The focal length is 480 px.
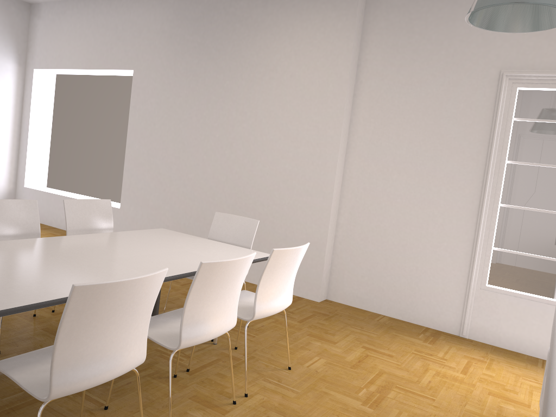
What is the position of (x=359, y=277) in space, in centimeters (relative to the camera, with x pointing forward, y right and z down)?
(514, 87, 84)

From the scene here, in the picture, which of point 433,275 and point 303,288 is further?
point 303,288

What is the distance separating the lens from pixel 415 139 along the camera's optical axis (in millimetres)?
4833

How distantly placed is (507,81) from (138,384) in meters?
3.98

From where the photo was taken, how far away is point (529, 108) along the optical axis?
4352 millimetres

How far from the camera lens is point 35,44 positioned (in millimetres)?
7784

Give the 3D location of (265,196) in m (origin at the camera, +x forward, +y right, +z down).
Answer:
(5.53, -0.15, -0.02)

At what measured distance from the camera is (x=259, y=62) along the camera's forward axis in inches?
219

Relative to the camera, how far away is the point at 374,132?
5.05 meters

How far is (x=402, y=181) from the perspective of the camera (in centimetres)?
490

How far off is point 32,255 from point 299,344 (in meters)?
2.12

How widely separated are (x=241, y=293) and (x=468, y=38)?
3219 mm

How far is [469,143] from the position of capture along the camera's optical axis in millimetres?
4564

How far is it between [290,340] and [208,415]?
1.38 metres

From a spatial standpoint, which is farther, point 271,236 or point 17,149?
point 17,149

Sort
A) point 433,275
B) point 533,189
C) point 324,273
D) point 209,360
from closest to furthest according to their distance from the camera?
1. point 209,360
2. point 533,189
3. point 433,275
4. point 324,273

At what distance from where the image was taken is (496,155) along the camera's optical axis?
175 inches

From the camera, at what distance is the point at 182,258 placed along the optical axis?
128 inches

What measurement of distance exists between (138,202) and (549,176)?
4.92 m

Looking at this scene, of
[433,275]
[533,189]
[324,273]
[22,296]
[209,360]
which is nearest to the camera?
[22,296]

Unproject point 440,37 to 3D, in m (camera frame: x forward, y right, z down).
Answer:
(4.70, 1.59, -1.57)

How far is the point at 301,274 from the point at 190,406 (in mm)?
2675

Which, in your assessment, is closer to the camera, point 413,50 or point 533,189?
point 533,189
